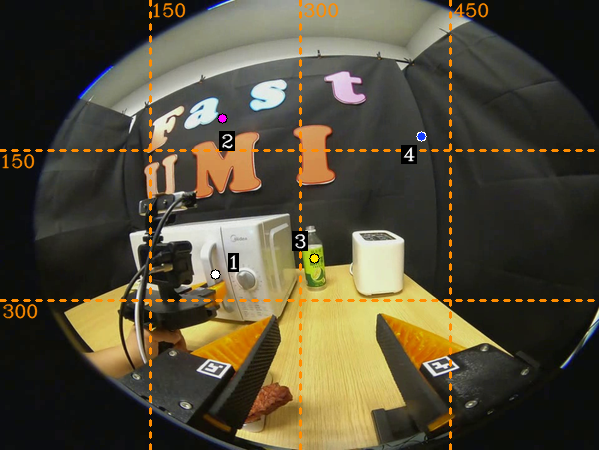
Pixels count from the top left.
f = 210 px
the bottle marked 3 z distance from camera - 0.525 m
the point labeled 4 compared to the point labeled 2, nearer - The point labeled 4
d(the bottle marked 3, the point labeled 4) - 0.744 m
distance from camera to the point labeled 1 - 0.332 m
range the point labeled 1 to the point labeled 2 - 0.827 m
